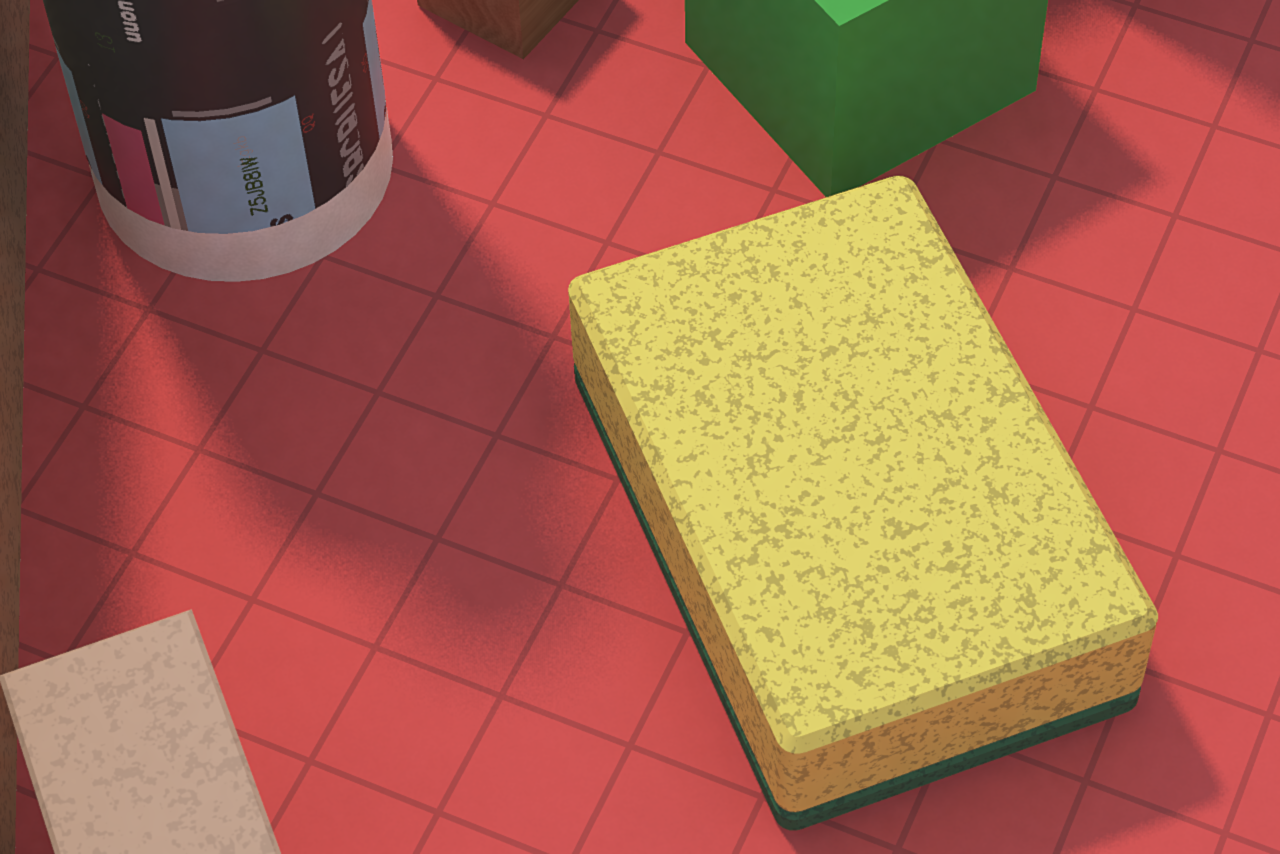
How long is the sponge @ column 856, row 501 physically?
4.2 inches

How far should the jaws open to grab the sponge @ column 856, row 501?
2.9 inches

